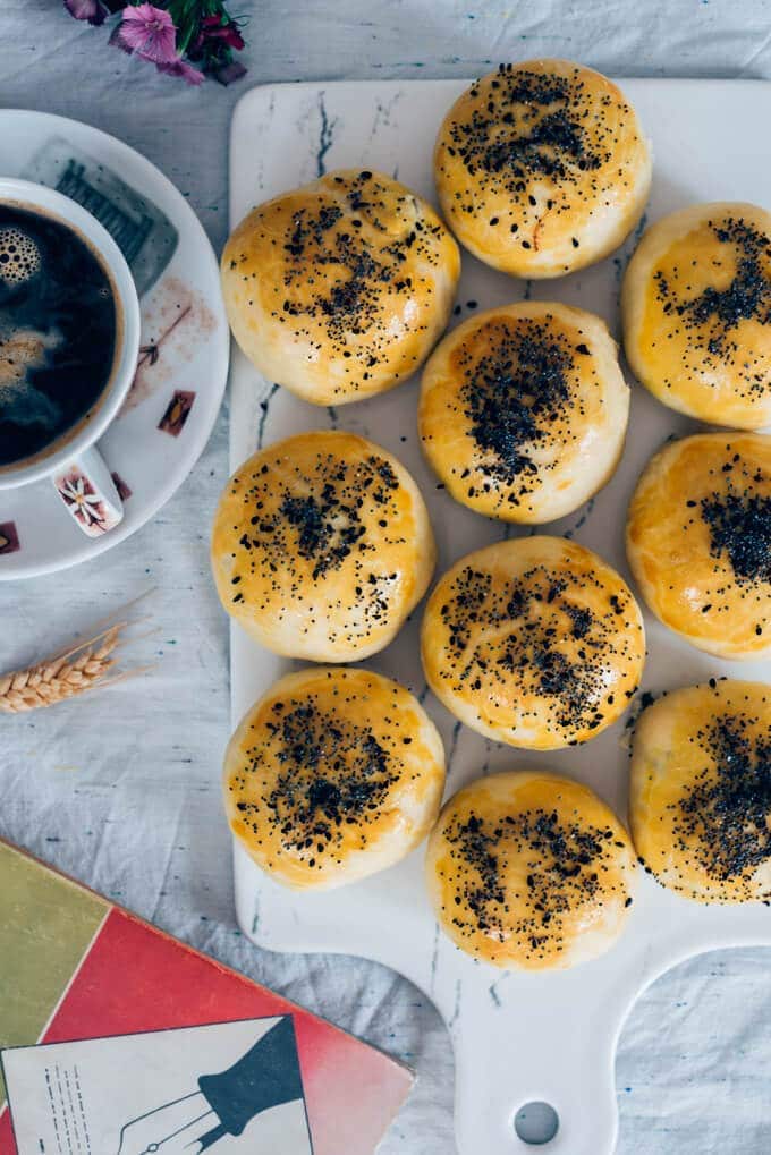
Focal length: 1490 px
Not the pixel distance, the real one: how far is the coffee cup handle at [90, 493] from the golden glazed bread roll at [340, 287] in cm? Round it.
The distance is about 11 cm.
How wide do my fingers need to spread to hold the golden glazed bread roll at [340, 287] in cm? Round it.
8 cm or so.
Give me the range from the camera to the coffee cup handle at [90, 493]. Report lengths in cm. Round it.
I'd estimate 51 cm.
